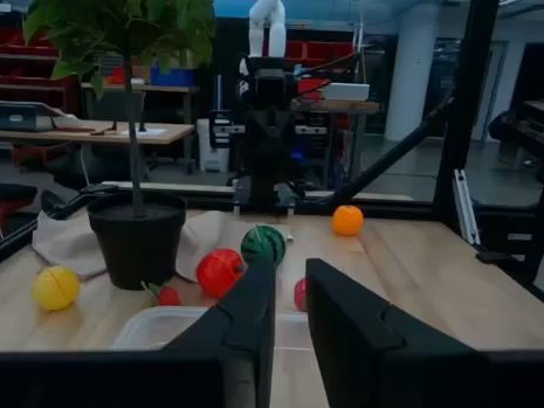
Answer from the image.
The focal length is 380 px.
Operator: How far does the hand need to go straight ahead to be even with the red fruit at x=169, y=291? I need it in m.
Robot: 0.269
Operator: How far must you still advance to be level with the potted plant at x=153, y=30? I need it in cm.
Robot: 33.1
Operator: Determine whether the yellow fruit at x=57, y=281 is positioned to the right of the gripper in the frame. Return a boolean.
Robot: False
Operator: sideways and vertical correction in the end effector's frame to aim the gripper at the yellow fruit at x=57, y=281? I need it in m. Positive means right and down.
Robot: (-0.228, 0.154)
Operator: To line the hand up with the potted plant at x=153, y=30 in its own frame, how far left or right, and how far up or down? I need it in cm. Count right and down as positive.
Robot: (-11.7, -10.0)
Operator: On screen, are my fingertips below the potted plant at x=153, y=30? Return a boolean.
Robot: True
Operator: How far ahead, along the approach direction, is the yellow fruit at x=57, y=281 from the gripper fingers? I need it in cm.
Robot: 26.4
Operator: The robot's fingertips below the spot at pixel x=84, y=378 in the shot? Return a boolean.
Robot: False
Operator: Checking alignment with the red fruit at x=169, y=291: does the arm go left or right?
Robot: left
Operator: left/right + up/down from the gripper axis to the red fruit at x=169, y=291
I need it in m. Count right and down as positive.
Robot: (-0.108, 0.169)
